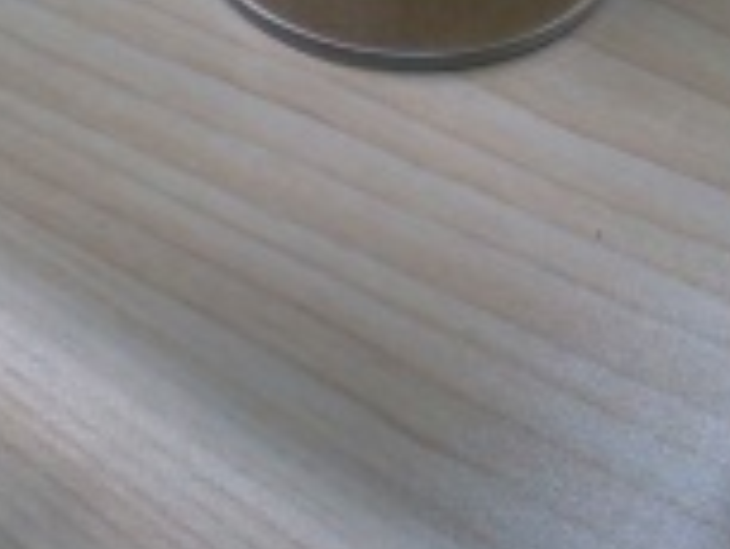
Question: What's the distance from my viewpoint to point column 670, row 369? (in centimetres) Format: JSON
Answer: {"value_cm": 13.2}

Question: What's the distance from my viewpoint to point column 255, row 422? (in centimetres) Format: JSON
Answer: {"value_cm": 12.4}

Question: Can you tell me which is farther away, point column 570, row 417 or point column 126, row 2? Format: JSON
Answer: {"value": "point column 126, row 2"}

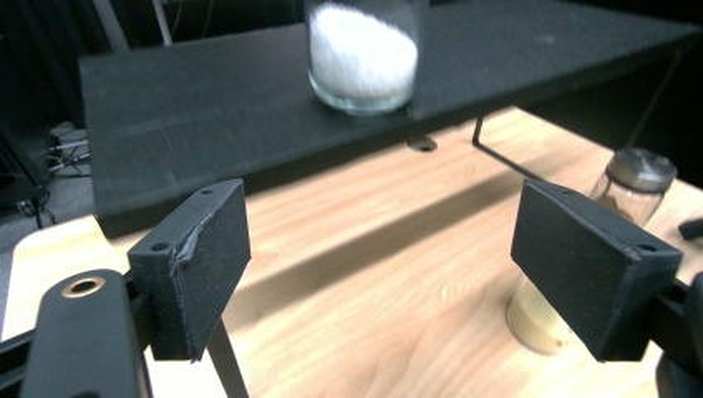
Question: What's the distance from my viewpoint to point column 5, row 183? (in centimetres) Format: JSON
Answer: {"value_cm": 133.5}

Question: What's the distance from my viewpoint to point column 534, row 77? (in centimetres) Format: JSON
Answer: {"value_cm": 24.9}

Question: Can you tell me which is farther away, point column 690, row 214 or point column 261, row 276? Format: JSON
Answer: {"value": "point column 690, row 214"}

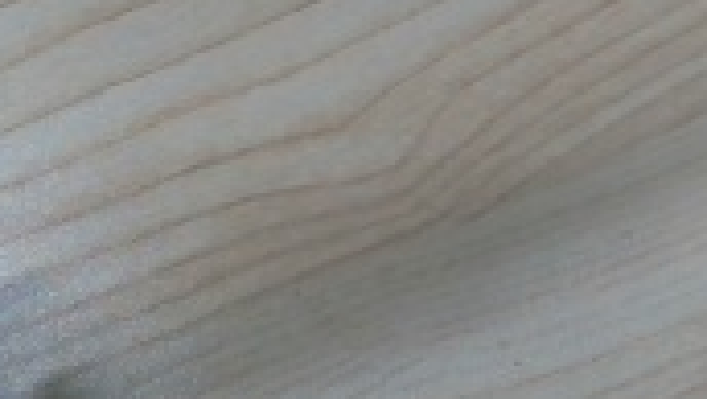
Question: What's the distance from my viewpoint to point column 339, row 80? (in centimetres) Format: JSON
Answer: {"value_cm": 13.7}

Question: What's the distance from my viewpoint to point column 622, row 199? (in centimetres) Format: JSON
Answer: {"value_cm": 12.8}

